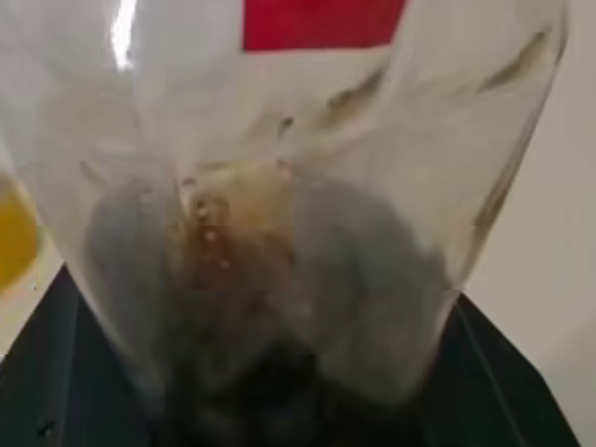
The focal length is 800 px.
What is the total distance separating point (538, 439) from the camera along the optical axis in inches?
2.86

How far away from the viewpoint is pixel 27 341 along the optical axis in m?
0.072

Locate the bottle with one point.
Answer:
(254, 51)

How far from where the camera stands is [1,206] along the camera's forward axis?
14.34 inches

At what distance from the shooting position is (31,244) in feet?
1.231

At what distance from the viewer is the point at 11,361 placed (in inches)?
2.77

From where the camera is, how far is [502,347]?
0.270ft

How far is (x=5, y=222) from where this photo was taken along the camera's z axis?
36.6cm
